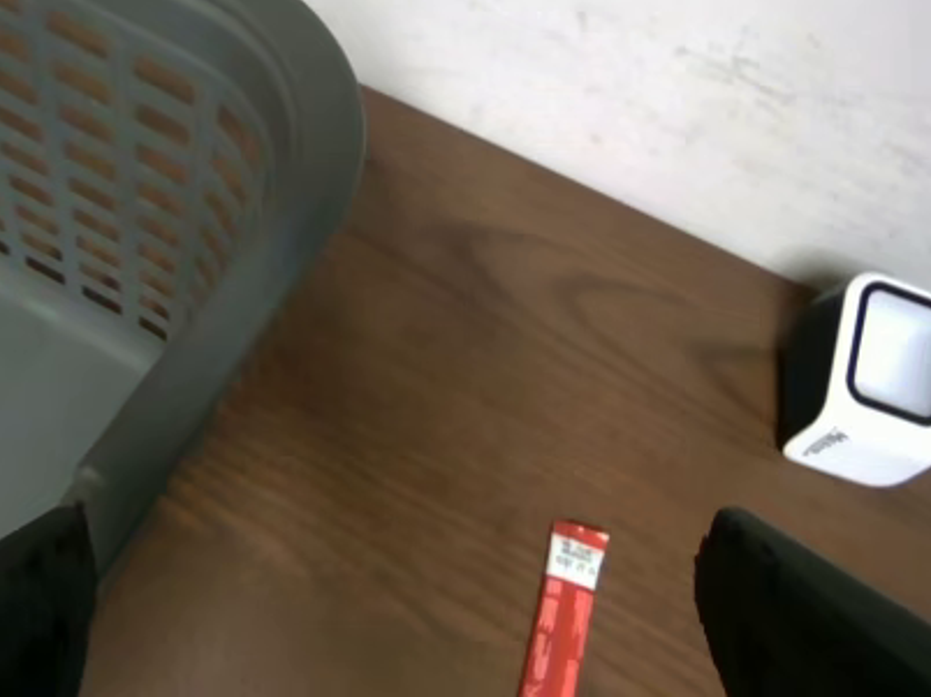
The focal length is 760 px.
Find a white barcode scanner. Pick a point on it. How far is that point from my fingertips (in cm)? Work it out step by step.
Where the fingertips would meet: pixel (388, 547), depth ≈ 9.5 cm
White barcode scanner: pixel (869, 357), depth ≈ 48.6 cm
Forward = object depth − fingertip depth = 48.6 − 9.5 = 39.1 cm
Right of the fingertips ≈ 30.9 cm
Down from the fingertips ≈ 1.6 cm
Distance = √(forward² + right² + down²) = √(39.1² + 30.9² + 1.6²) = 49.9 cm
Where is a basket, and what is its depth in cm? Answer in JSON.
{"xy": [5, 114], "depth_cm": 32.6}
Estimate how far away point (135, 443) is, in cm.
15.8
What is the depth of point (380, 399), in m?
0.47
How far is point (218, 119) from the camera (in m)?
0.26
